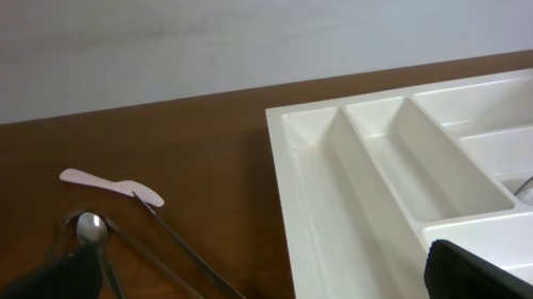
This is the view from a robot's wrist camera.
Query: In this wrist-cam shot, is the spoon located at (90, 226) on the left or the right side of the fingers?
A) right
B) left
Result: B) left
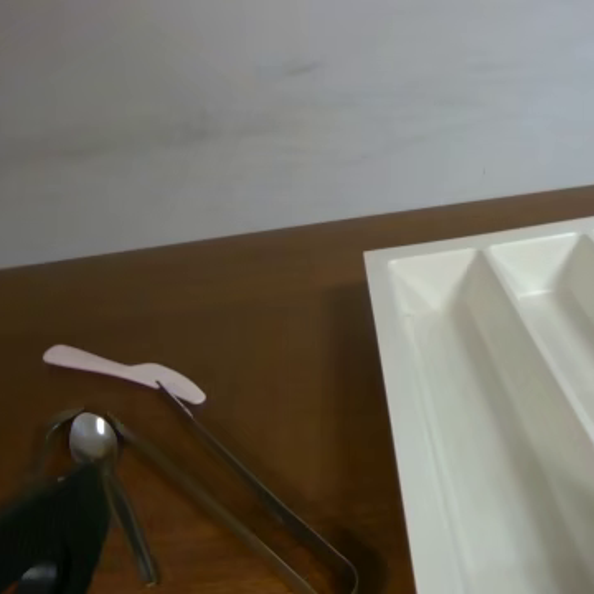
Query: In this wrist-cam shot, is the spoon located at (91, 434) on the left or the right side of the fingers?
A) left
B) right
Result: A) left
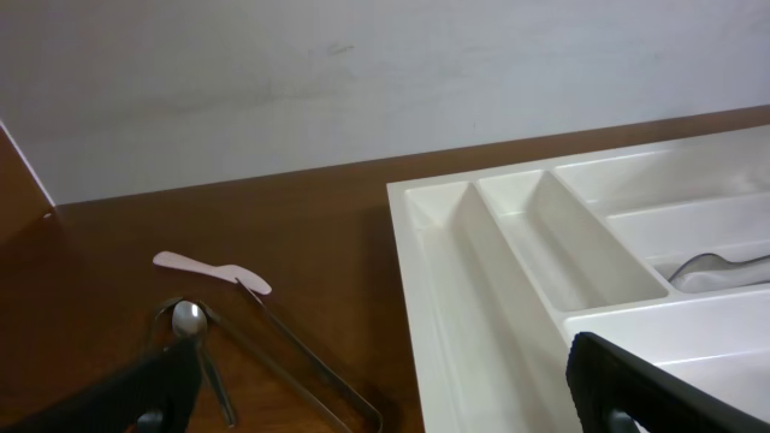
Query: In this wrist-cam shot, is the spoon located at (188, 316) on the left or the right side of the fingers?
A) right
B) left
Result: B) left
